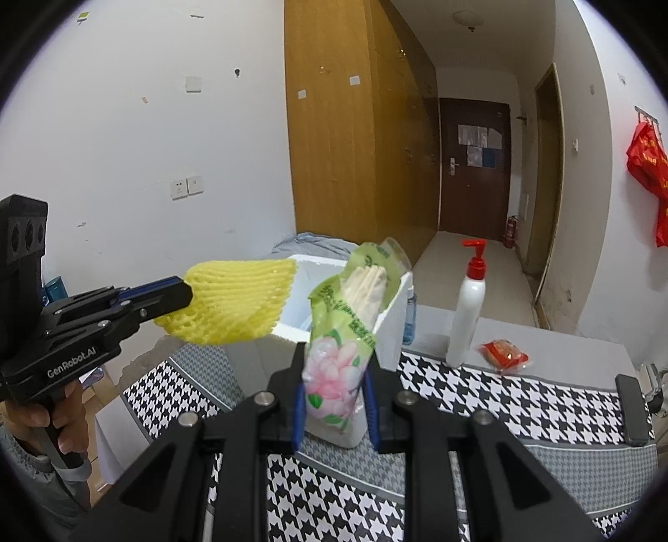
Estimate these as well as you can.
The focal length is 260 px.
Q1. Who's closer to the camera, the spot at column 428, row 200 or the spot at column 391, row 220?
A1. The spot at column 391, row 220.

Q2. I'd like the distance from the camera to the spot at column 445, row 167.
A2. 3.16 m.

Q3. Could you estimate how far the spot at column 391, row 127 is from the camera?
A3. 1.38 m.

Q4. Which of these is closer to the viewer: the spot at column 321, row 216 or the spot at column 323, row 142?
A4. The spot at column 323, row 142.

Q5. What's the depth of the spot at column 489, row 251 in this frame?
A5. 2.83 m.

